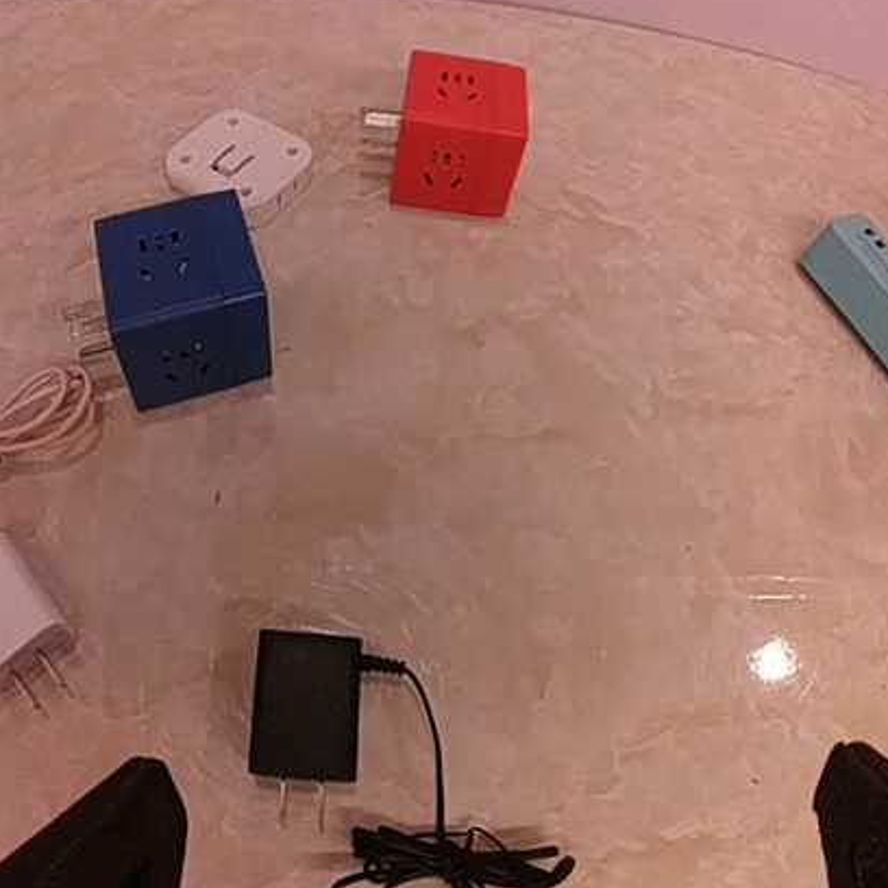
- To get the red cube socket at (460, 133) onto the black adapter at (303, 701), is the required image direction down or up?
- Down
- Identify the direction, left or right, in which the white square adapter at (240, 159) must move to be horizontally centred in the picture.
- Right
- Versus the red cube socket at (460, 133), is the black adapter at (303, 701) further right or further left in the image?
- Left
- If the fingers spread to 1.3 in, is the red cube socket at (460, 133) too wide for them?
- Yes
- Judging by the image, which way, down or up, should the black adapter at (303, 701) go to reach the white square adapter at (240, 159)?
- Up
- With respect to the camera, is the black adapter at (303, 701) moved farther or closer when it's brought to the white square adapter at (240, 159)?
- Farther
